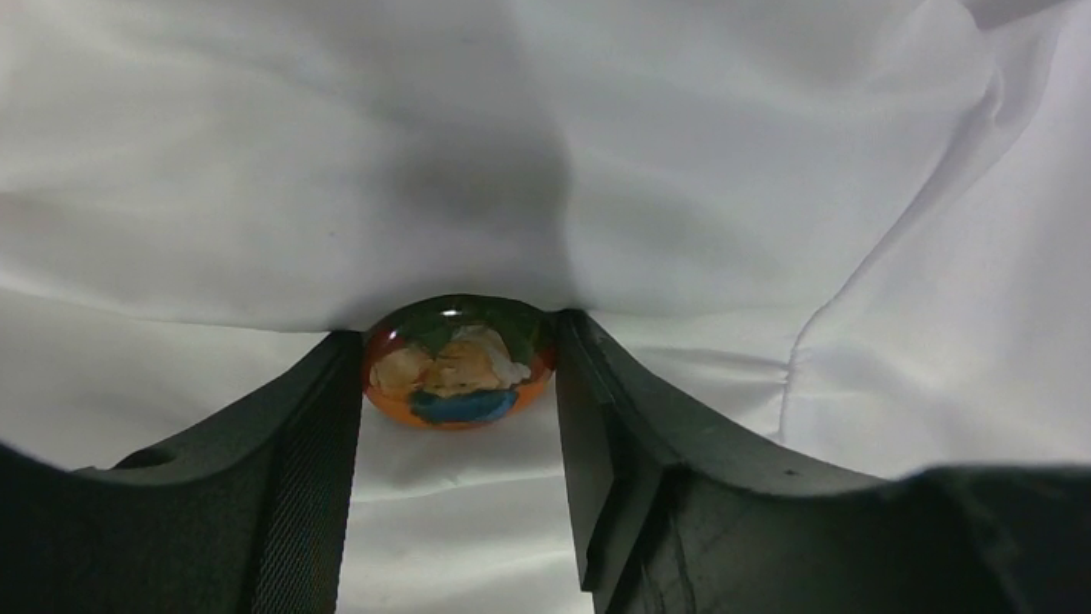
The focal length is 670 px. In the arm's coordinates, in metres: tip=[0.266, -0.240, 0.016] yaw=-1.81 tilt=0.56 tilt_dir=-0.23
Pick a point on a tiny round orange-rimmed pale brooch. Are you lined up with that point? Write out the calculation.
Tiny round orange-rimmed pale brooch: at (459, 356)
Spot straight below the gripper: (468, 331)
Gap right in the picture ~ -0.002 m
Gap up in the picture ~ 0.000 m
Picture right, in the arm's axes = (cos(yaw), sin(yaw)) = (cos(-1.81), sin(-1.81)) = (-0.237, -0.972)
Picture up, in the arm's axes = (-sin(yaw), cos(yaw)) = (0.972, -0.237)
Move = gap right * picture right + gap up * picture up = -0.002 * (-0.237, -0.972) + 0.000 * (0.972, -0.237) = (0.000, 0.002) m
Target = tip + move = (0.266, -0.240) + (0.000, 0.002) = (0.266, -0.238) m
Length of the move = sqrt(0.000**2 + 0.002**2) = 0.002 m
Lined up (within 0.02 m)? 0.002 < 0.02, so yes
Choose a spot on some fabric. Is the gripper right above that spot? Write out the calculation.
Fabric: at (220, 114)
Spot straight below the gripper: (468, 331)
Gap right in the picture ~ -0.048 m
Gap up in the picture ~ 0.049 m
Picture right, in the arm's axes = (cos(yaw), sin(yaw)) = (cos(-1.81), sin(-1.81)) = (-0.237, -0.972)
Picture up, in the arm's axes = (-sin(yaw), cos(yaw)) = (0.972, -0.237)
Move = gap right * picture right + gap up * picture up = -0.048 * (-0.237, -0.972) + 0.049 * (0.972, -0.237) = (0.059, 0.035) m
Target = tip + move = (0.266, -0.240) + (0.059, 0.035) = (0.325, -0.205) m
Length of the move = sqrt(0.059**2 + 0.035**2) = 0.069 m
Lined up (within 0.02 m)? 0.069 >= 0.02, so no
